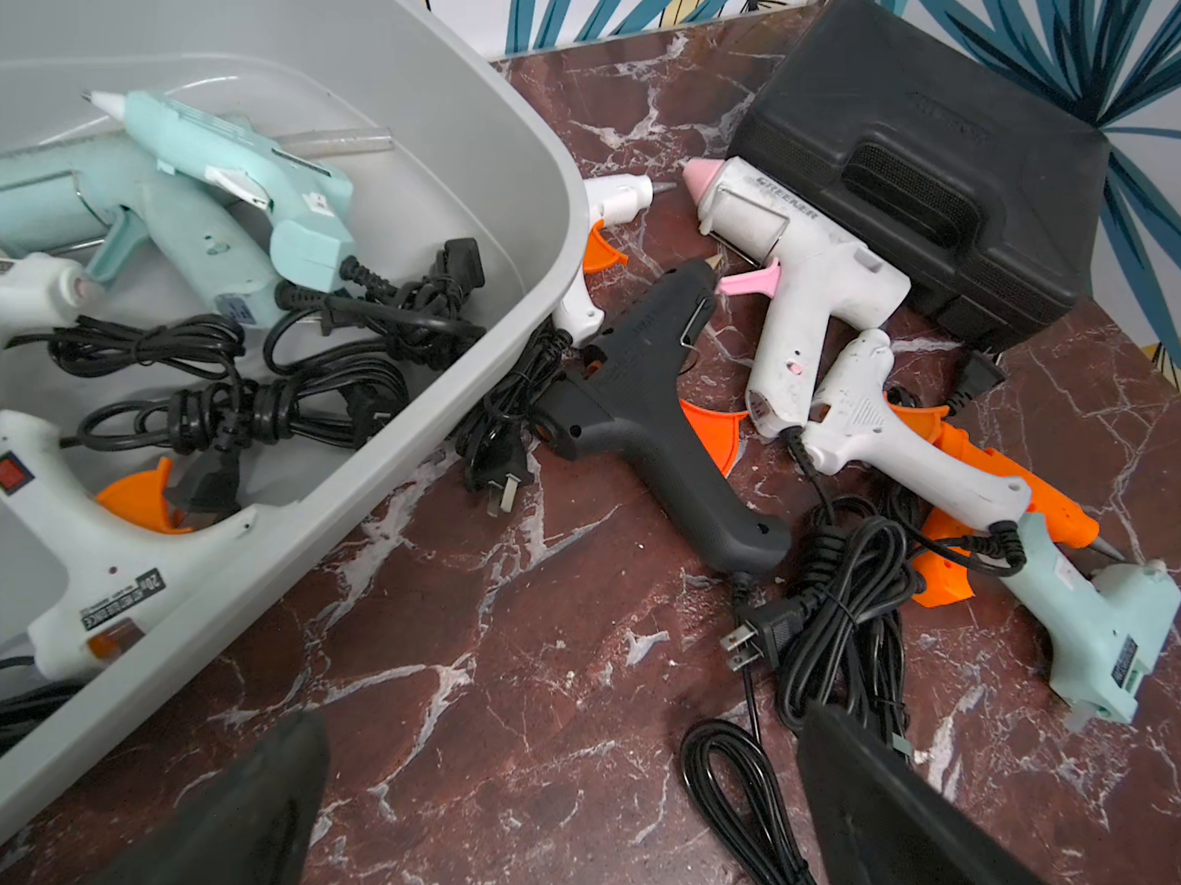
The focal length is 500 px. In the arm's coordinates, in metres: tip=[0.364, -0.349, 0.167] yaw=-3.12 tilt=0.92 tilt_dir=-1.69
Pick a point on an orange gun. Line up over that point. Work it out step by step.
Orange gun: pixel (1073, 529)
Going straight down, the gripper lands at: (503, 708)
Gap right in the picture ~ 0.324 m
Gap up in the picture ~ 0.085 m
Picture right, in the arm's axes = (cos(yaw), sin(yaw)) = (cos(-3.12), sin(-3.12)) = (-1.000, -0.022)
Picture up, in the arm's axes = (-sin(yaw), cos(yaw)) = (0.022, -1.000)
Move = gap right * picture right + gap up * picture up = 0.324 * (-1.000, -0.022) + 0.085 * (0.022, -1.000) = (-0.322, -0.092) m
Goal = tip + move = (0.364, -0.349) + (-0.322, -0.092) = (0.042, -0.441) m
Distance to move = sqrt((-0.322)**2 + (-0.092)**2) = 0.335 m
Already lined up (within 0.02 m)? 0.335 >= 0.02, so no
